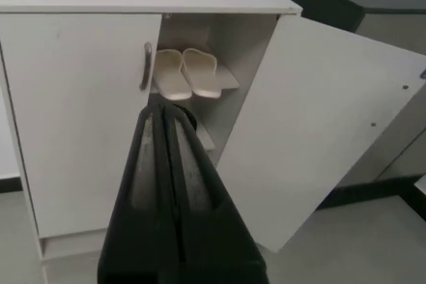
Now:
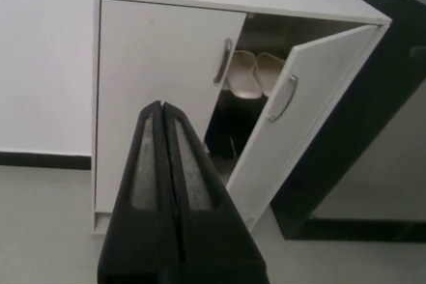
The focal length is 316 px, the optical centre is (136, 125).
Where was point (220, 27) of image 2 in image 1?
[137, 31]
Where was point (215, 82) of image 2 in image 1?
[142, 89]
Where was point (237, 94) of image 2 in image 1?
[167, 96]
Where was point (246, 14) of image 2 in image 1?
[162, 14]
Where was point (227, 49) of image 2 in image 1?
[148, 53]
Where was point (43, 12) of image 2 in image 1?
out of view
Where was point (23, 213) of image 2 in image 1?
out of view
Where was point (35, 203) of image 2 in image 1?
out of view
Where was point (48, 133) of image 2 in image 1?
out of view
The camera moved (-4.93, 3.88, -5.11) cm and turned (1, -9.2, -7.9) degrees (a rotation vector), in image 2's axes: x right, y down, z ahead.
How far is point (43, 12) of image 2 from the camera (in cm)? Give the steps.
Same point in image 1: out of view, so can't triangulate
Depth by eye ≈ 87.0 cm
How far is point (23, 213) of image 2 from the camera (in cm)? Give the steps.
Same point in image 1: out of view, so can't triangulate
Depth by eye ≈ 114.9 cm
